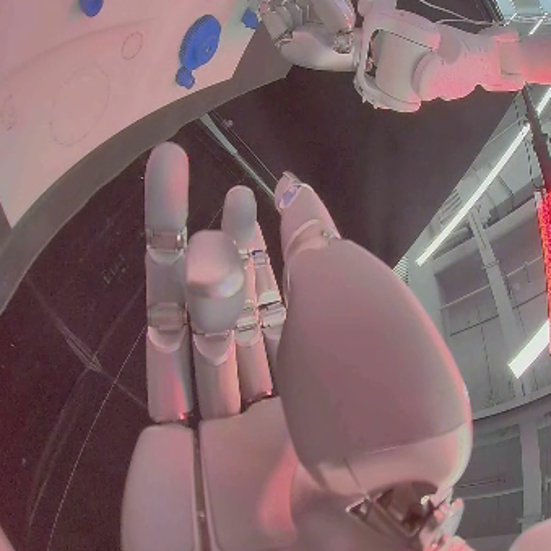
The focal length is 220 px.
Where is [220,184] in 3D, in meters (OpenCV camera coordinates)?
(-0.233, -0.295, 0.863)

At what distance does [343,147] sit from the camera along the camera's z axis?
1083mm

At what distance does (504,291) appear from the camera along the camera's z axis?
1385 mm

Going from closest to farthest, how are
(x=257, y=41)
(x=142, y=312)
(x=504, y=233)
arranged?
(x=257, y=41) < (x=142, y=312) < (x=504, y=233)

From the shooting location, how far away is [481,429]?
111.3 cm

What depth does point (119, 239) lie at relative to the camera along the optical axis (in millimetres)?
656

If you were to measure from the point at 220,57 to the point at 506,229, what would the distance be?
3561mm

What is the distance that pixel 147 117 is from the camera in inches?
9.38

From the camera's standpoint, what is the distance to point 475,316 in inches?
77.33

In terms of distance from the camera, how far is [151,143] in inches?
11.55

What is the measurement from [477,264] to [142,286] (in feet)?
11.113

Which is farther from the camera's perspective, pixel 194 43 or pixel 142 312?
pixel 142 312

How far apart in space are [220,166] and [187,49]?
0.704 m

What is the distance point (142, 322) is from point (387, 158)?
1338 millimetres

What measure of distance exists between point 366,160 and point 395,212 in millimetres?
363

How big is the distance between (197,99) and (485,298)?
3.182 metres

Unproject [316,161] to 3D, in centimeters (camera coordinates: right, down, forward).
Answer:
(21.7, -51.0, 114.2)

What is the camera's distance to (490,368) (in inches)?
62.18

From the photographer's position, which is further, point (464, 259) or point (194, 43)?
point (464, 259)

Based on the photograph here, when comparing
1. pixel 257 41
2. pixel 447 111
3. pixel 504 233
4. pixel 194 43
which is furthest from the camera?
pixel 504 233

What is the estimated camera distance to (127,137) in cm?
22.7

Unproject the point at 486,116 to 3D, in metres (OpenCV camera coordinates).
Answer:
(1.280, -0.804, 0.790)

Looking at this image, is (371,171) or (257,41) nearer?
(257,41)
